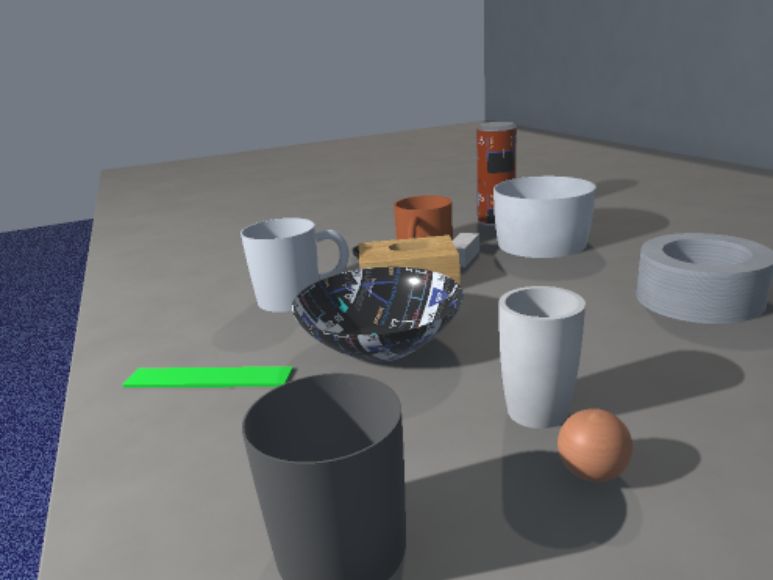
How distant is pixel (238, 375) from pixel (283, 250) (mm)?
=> 149
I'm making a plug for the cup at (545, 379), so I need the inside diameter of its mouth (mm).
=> 47
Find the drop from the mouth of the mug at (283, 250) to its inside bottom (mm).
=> 74
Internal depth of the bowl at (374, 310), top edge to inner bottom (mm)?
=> 43
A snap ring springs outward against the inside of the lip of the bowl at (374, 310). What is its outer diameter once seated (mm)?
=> 146
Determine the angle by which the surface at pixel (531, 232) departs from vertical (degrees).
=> 5
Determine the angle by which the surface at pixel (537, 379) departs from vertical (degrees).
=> 4
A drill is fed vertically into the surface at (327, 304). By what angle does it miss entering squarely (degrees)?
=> 49
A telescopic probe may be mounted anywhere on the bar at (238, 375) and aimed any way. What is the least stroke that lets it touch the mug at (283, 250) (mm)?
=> 120
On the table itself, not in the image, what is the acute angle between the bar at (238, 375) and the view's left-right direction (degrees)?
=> 7
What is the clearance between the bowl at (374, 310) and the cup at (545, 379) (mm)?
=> 65
